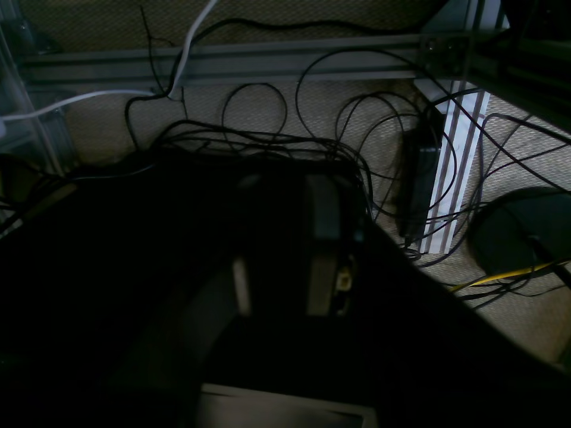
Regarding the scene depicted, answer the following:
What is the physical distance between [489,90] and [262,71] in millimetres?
335

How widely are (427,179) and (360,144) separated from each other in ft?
0.461

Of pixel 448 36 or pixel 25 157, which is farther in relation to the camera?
pixel 25 157

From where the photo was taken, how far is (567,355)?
80.7cm

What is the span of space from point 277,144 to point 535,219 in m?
0.534

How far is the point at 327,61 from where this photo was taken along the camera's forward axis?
0.516 meters

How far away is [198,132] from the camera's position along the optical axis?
0.666 meters

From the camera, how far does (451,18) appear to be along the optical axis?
18.22 inches

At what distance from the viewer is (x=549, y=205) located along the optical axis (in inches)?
24.03

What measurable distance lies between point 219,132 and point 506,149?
0.545m

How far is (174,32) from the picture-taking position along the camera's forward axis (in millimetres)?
560

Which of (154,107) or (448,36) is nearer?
(448,36)

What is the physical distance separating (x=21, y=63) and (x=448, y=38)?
73.0cm

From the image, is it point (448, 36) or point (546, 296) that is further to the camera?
point (546, 296)

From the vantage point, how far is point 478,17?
442 millimetres

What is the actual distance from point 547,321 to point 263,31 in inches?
36.34

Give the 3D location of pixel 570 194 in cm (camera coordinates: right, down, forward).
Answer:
(53.8, -3.6, 59.2)

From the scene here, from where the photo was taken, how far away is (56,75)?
0.594 meters

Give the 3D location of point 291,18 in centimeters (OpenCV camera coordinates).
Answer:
(1.0, -31.9, 52.8)

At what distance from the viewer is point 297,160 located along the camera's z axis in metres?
0.660

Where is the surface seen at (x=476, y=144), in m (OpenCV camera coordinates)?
(0.332, -0.121, 0.554)
